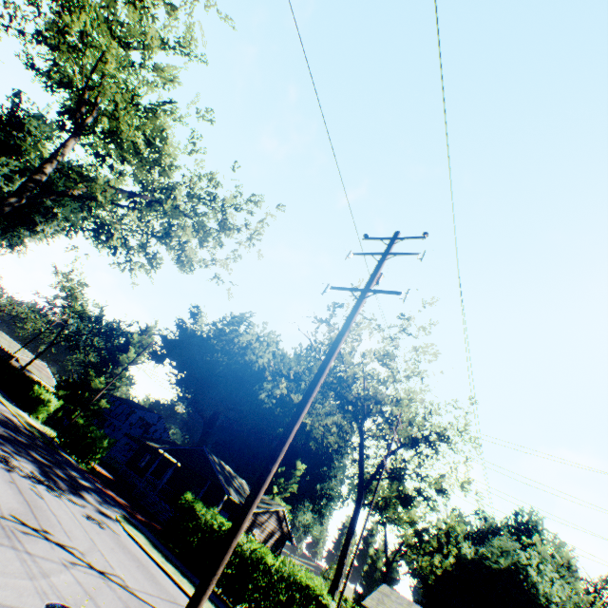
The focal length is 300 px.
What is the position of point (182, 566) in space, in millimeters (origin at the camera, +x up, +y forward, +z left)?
(-14770, 17094, 6811)

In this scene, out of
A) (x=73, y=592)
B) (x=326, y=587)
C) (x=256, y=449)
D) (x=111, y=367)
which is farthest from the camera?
(x=256, y=449)

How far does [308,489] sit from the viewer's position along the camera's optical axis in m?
60.0

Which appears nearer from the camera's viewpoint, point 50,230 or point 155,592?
point 155,592

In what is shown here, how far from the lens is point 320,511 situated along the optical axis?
60.6m

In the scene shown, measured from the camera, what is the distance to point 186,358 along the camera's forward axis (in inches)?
2386

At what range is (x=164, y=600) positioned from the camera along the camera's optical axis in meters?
11.4

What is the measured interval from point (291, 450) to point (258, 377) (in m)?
14.2

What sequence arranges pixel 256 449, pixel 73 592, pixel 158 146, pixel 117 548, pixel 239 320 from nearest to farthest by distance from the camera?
pixel 73 592 → pixel 117 548 → pixel 158 146 → pixel 256 449 → pixel 239 320

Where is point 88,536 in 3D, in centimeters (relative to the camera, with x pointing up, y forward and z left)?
(-953, 1247, 883)

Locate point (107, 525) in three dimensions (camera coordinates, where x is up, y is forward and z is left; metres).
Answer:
(-11.35, 15.55, 10.04)

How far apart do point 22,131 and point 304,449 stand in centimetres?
6250

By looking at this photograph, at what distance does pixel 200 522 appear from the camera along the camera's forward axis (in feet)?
63.6

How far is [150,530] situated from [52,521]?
11.9 metres

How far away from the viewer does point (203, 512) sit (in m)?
19.9

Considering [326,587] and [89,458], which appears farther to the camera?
[326,587]

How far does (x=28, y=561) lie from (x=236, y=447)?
55077mm

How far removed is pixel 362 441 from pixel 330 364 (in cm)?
2899

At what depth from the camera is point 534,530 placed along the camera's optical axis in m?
61.4

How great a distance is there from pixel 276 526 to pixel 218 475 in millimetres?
12127

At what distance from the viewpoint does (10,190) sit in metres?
34.3

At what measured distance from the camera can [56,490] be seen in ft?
50.4

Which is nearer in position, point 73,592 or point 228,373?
point 73,592
